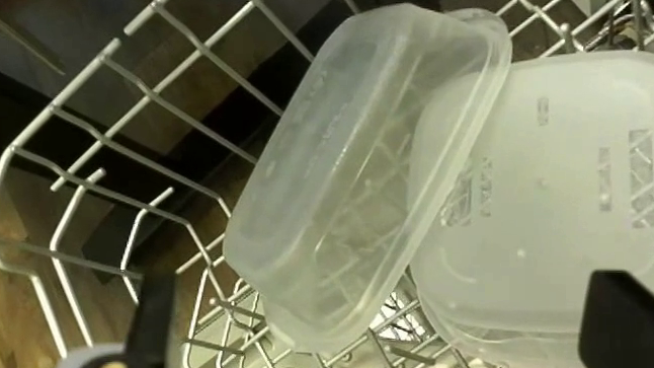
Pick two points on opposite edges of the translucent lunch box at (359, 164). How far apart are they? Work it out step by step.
True size ≈ 10.9 cm
Opposite edges: (280, 120), (441, 209)
Size in pixels = √((441 − 280)² + (209 − 120)²) = 184 px
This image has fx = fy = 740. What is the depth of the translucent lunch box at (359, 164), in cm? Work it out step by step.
Distance from the camera = focal length × true size ÷ size in pixels = 740 × 10.9 ÷ 184 = 43.8 cm
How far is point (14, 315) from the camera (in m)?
1.337
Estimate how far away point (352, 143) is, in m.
0.400
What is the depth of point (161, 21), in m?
1.428
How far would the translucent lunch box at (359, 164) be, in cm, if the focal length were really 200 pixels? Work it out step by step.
Distance from the camera = focal length × true size ÷ size in pixels = 200 × 10.9 ÷ 184 = 11.8 cm
